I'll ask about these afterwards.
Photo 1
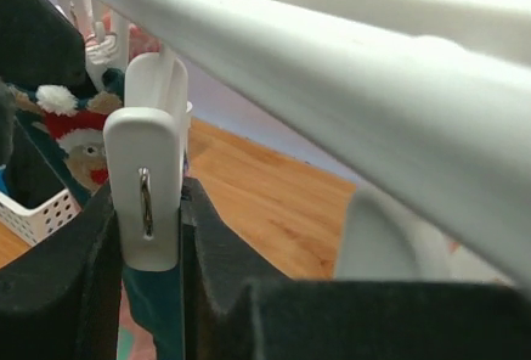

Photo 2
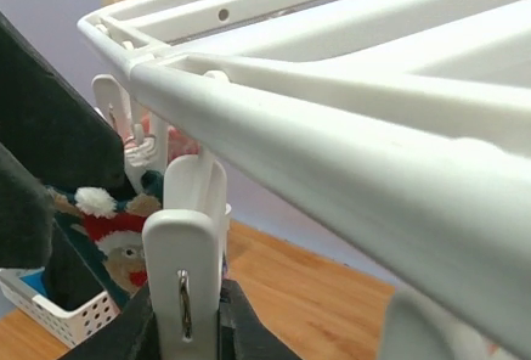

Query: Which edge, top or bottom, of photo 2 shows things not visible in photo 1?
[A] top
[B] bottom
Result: [A] top
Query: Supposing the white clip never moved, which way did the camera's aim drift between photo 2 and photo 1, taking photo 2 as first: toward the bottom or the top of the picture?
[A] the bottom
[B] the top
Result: [A] the bottom
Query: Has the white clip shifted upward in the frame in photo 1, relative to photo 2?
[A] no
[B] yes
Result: [B] yes
